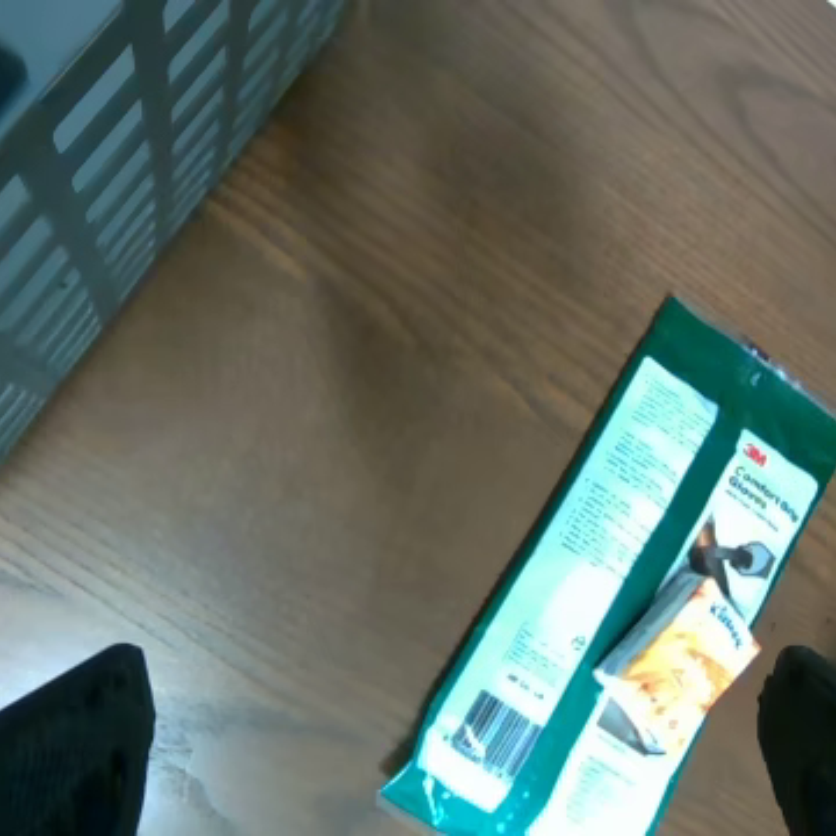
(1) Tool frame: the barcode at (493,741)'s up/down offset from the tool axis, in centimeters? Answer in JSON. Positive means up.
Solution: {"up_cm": -22.4}
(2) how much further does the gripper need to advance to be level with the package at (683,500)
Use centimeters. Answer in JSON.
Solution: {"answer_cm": 27.4}
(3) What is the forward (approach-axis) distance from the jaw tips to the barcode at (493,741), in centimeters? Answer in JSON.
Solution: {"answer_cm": 18.5}
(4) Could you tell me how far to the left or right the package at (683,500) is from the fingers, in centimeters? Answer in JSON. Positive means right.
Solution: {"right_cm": 11.9}
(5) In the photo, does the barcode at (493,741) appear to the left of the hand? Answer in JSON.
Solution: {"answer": false}
